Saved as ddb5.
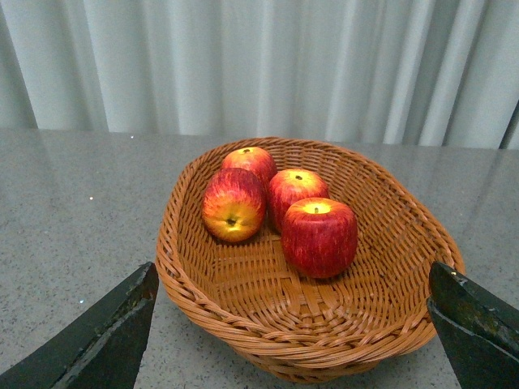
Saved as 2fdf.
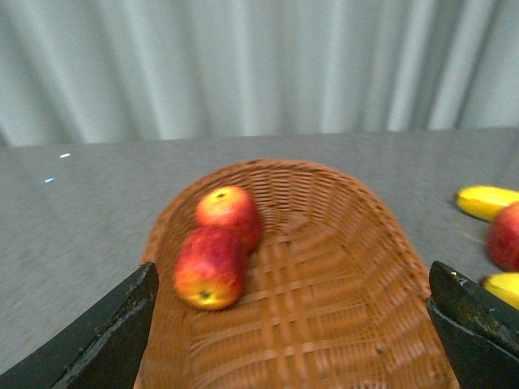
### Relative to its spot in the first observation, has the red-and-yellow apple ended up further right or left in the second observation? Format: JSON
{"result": "left"}

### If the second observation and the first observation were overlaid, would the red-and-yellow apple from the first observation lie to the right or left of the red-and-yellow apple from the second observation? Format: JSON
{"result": "right"}

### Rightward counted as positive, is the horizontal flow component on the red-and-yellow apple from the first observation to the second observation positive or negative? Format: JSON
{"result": "negative"}

